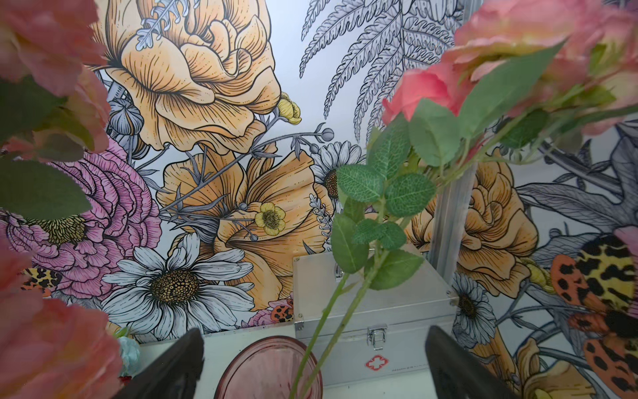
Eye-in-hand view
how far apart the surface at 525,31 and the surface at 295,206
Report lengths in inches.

Around 13.7 in, point to point.

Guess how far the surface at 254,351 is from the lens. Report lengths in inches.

Its depth is about 9.2 in.

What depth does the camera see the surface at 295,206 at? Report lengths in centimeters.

Roughly 42.6 cm.

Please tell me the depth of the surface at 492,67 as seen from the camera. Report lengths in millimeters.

Depth: 138 mm.

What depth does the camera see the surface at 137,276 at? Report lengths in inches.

Maybe 18.0 in.

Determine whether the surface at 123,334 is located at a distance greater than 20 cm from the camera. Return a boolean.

True

